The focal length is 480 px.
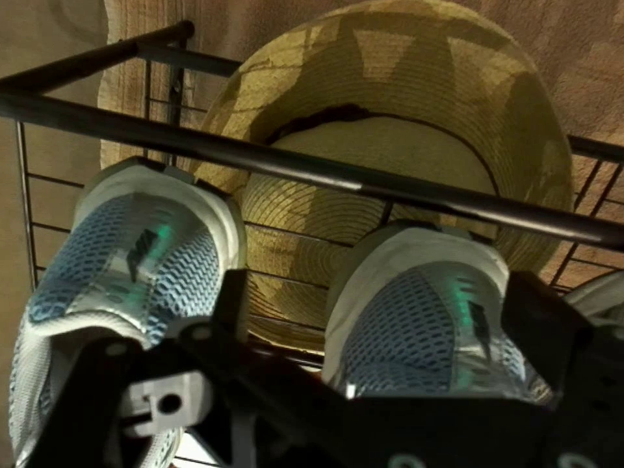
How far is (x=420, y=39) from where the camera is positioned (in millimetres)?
352

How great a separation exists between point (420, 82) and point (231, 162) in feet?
0.654

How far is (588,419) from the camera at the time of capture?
0.271ft

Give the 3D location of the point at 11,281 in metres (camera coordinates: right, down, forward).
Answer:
(-1.072, 0.170, 1.642)

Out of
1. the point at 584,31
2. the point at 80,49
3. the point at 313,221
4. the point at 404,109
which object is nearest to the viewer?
the point at 313,221

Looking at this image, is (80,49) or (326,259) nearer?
(326,259)

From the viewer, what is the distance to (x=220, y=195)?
22.4cm

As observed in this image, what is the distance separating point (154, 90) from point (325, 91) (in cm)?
22.8

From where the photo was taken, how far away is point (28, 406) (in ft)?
0.610

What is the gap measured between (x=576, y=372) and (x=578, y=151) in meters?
0.349

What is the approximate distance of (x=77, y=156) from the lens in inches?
54.82

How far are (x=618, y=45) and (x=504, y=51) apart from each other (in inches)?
8.47

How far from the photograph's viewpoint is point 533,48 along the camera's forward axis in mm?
486

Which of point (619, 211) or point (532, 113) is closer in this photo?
point (532, 113)

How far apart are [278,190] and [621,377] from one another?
0.783 feet

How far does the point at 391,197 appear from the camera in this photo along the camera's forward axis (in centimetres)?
23.2

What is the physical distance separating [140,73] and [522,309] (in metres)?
0.471

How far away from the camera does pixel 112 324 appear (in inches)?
6.03

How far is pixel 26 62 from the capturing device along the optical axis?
1.292 metres

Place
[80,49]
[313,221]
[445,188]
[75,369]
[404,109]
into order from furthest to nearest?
[80,49] > [404,109] > [313,221] > [445,188] > [75,369]

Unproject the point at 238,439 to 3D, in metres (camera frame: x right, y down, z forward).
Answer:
(-0.015, 0.042, 0.097)

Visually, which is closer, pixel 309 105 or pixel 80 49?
pixel 309 105

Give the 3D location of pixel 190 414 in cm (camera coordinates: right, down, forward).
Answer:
(-3.0, 4.4, 11.4)
